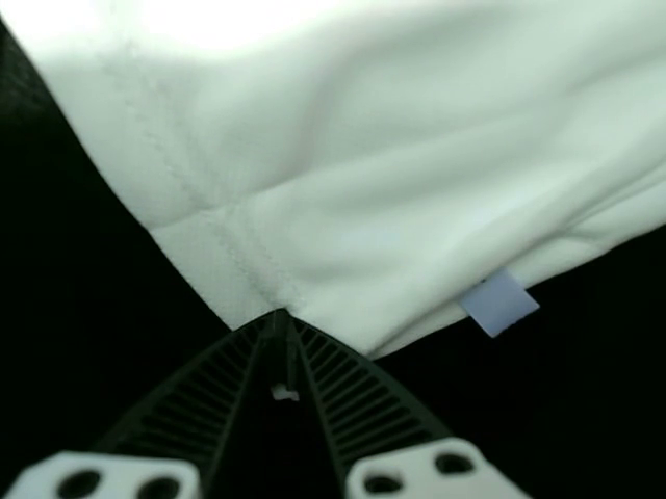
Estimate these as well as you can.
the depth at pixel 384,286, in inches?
5.8 inches
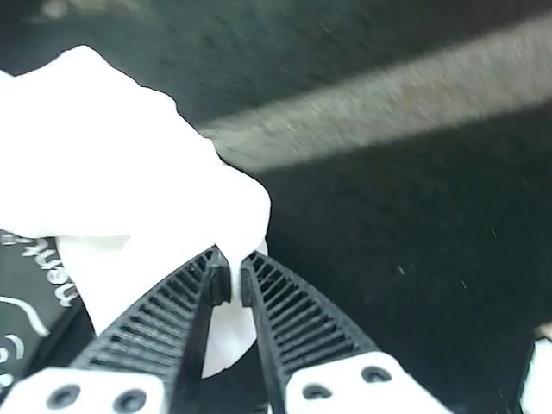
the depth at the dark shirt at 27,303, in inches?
11.2 inches
